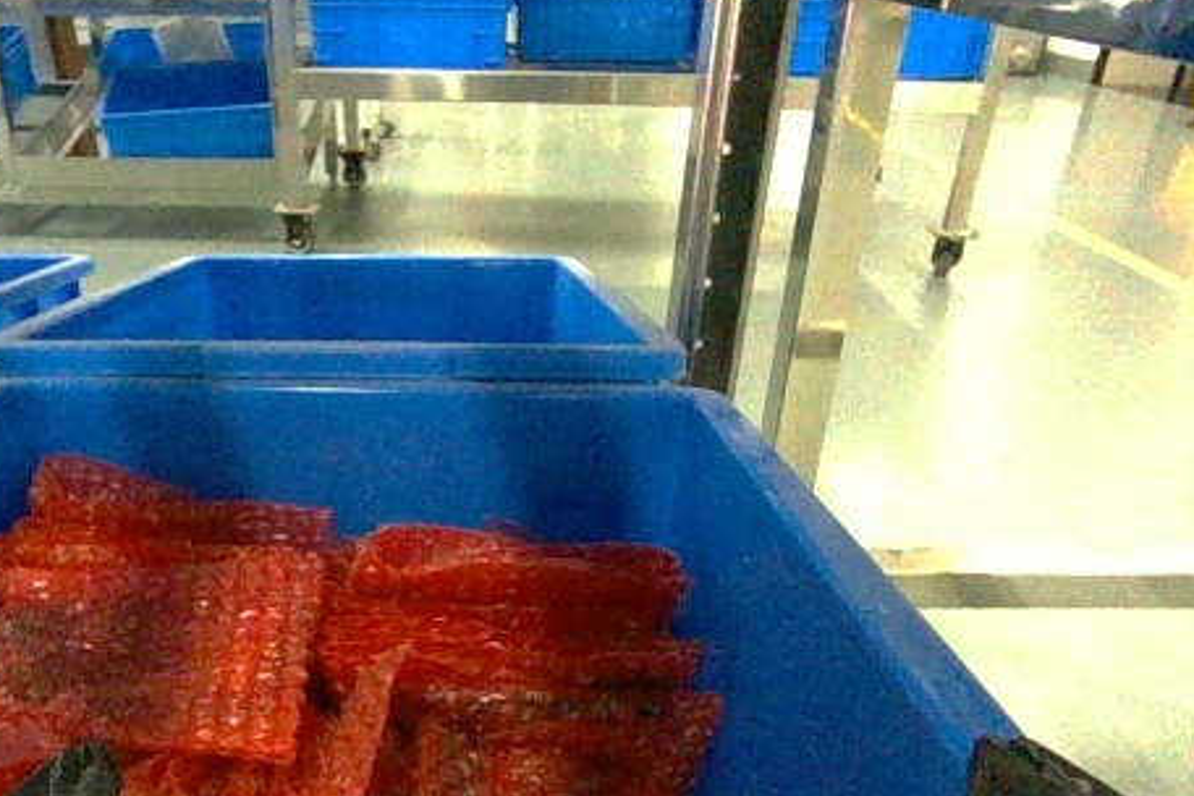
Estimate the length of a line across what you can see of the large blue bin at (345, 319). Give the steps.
Real span ~ 34.8 cm
Edge pixels: (37, 319), (645, 319)
Apparent span = 645 - 37 = 608 px
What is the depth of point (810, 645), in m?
0.303
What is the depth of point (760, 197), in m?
0.725
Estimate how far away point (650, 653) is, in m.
0.413
